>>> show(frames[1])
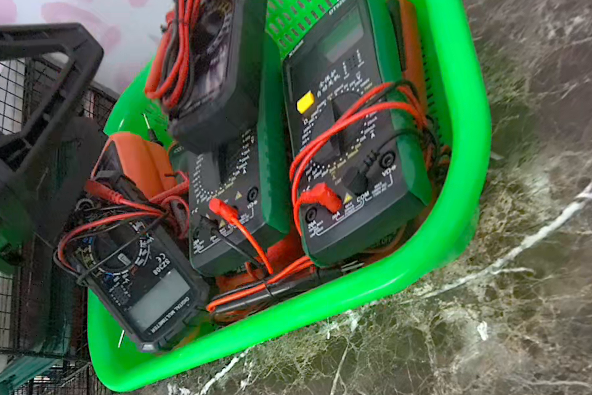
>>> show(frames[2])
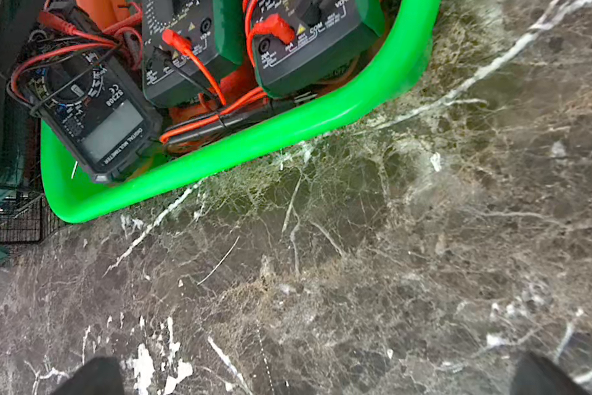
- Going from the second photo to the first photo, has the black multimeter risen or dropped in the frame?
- Dropped.
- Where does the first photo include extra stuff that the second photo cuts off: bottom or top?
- Top.
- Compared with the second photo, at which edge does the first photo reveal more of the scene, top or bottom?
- Top.
